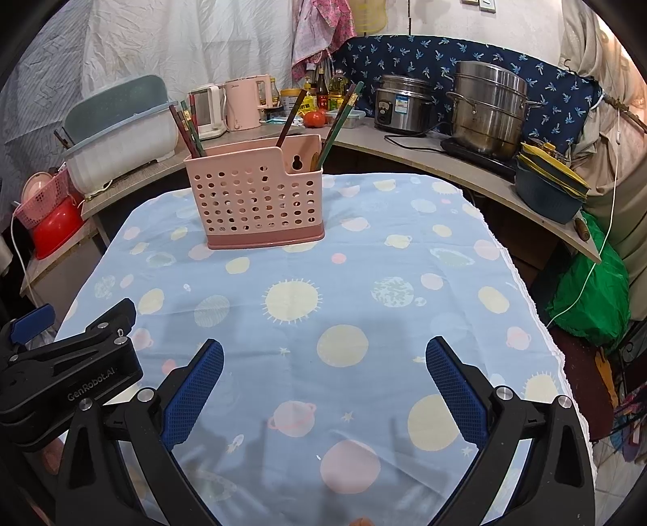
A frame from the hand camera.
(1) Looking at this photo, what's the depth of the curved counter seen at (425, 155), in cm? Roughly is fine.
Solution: 69
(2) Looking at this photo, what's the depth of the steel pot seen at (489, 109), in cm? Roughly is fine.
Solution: 53
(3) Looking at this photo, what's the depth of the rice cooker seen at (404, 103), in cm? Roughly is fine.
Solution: 80
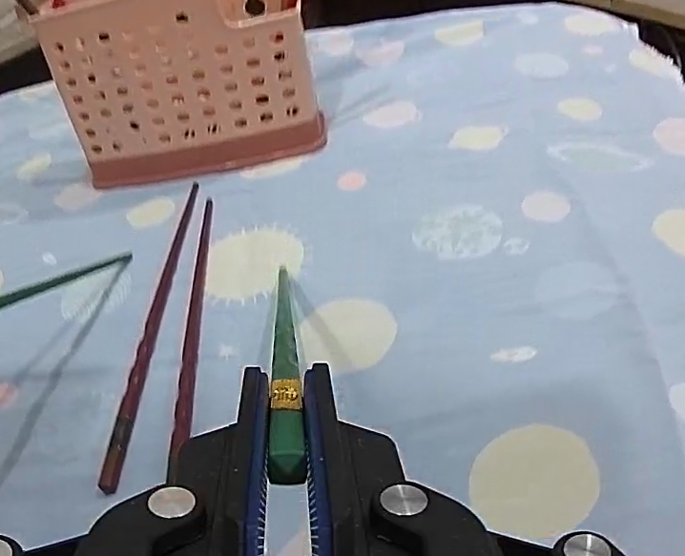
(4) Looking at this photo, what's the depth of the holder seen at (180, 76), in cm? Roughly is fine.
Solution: 38
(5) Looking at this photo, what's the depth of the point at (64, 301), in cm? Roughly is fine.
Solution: 34
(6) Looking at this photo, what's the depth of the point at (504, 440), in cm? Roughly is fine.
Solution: 23
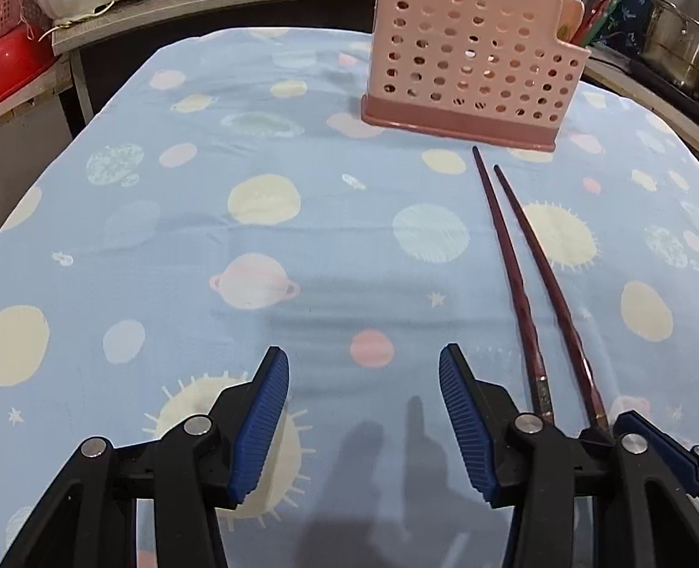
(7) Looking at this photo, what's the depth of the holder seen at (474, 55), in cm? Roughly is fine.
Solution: 24
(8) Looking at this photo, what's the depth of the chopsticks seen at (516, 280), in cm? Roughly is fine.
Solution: 20
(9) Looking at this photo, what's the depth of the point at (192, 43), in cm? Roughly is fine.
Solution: 38
